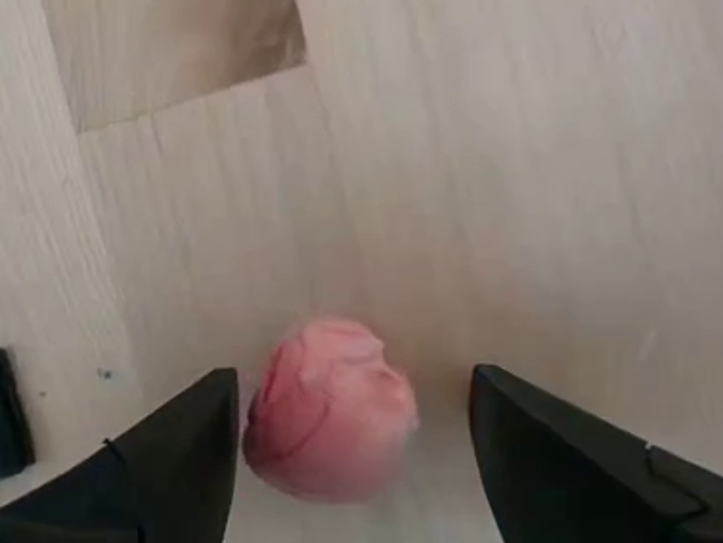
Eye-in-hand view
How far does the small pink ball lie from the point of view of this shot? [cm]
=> Its depth is about 9.6 cm.
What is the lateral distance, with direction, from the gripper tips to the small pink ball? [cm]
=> About 0.4 cm to the left, I think.
